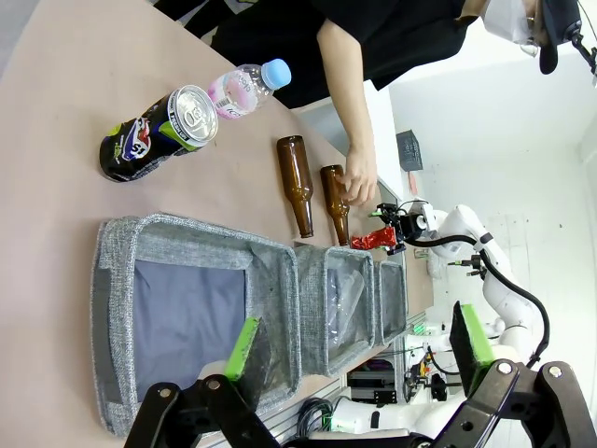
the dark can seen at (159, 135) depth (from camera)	27.3 cm.
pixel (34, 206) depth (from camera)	24.7 cm.
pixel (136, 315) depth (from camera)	32.9 cm.
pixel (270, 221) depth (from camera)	59.0 cm.
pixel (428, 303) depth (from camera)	252.8 cm.
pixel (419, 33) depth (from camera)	62.6 cm.
